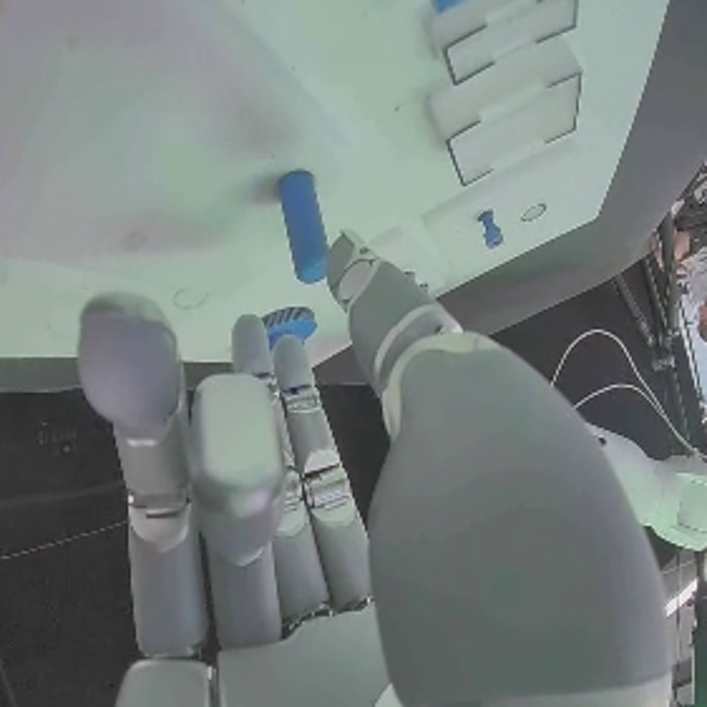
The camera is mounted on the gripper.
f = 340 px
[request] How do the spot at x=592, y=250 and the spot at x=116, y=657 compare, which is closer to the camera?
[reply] The spot at x=592, y=250.
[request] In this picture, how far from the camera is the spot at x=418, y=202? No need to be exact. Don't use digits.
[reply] Two hundred four millimetres.
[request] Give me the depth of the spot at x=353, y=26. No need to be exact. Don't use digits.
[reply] Ninety-nine millimetres.
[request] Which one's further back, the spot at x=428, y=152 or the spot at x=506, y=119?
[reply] The spot at x=428, y=152.
